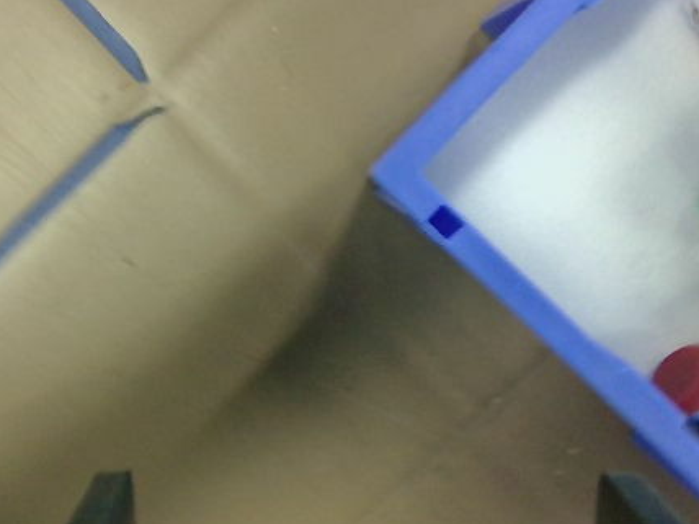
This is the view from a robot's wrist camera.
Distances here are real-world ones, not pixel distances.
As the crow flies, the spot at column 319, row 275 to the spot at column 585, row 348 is 16.2 cm.
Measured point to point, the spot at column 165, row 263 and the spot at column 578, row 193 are 21.2 cm apart.
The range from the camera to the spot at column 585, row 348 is 26.6 cm.
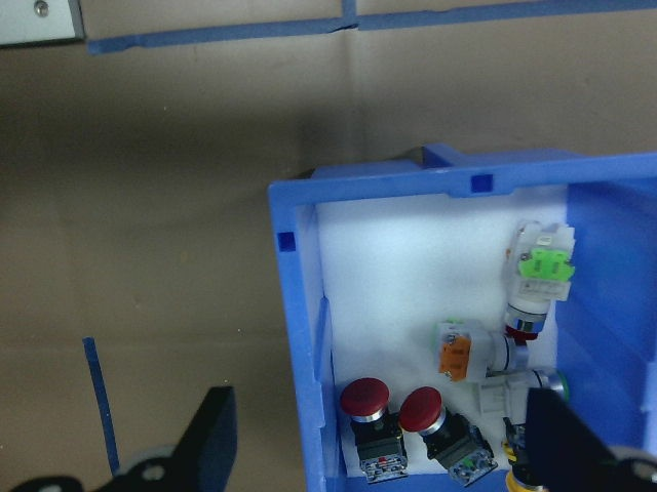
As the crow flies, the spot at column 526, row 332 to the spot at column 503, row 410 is 6.6 cm.
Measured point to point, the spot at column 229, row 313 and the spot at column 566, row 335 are 26.2 cm apart.
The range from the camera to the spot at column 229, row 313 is 39.4 cm.
